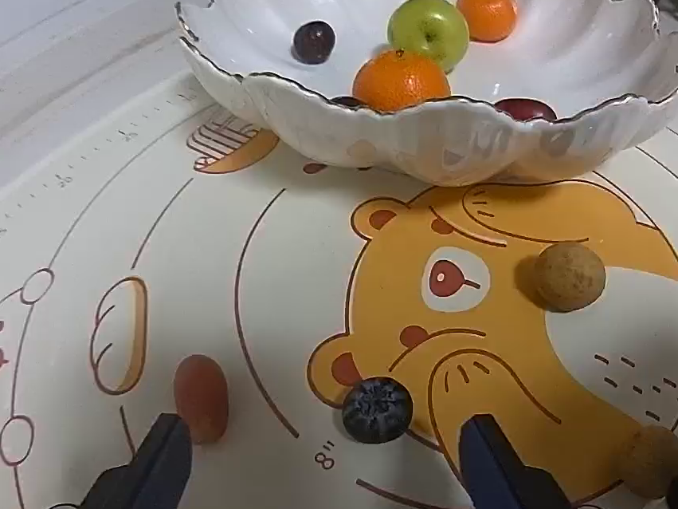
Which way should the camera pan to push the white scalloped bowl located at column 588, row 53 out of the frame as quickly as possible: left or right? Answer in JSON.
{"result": "left"}
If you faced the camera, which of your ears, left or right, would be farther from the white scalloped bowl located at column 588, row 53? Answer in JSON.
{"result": "right"}
